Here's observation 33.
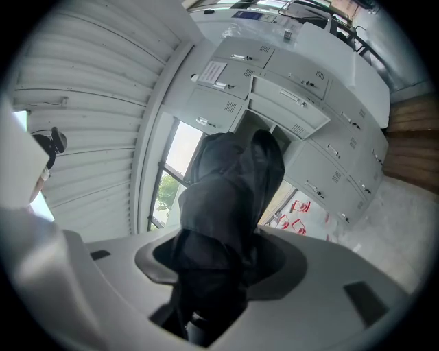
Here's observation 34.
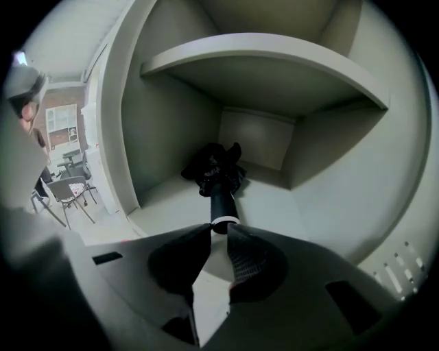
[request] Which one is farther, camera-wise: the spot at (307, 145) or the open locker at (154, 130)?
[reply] The spot at (307, 145)
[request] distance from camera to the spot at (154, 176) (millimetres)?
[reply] 174 millimeters
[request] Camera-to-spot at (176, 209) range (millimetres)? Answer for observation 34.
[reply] 145 millimeters
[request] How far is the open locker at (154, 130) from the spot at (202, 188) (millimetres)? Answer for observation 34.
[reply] 129 millimeters
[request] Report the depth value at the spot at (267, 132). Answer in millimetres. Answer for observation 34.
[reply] 365 millimeters
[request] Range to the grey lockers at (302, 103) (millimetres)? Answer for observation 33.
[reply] 337 millimeters
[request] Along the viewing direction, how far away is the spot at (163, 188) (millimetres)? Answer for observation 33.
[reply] 2051 millimeters
